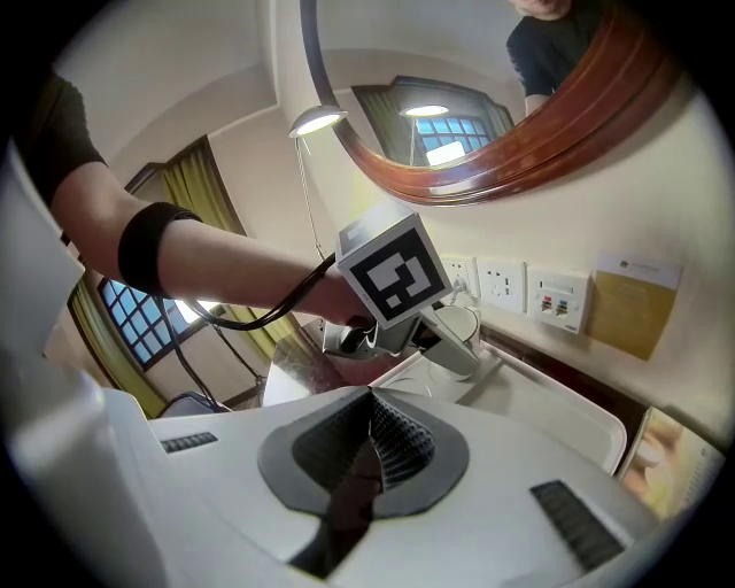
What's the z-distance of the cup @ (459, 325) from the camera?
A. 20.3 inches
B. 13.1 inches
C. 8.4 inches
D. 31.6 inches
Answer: C
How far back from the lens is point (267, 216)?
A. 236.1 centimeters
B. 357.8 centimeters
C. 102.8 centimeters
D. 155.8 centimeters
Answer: C
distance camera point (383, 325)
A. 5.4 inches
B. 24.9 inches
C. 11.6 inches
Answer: A
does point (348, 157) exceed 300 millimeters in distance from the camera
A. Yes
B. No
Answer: A
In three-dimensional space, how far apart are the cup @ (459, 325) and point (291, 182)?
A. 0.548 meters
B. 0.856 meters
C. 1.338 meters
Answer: C
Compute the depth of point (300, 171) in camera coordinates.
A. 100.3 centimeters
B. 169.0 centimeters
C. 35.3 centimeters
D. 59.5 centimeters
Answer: A
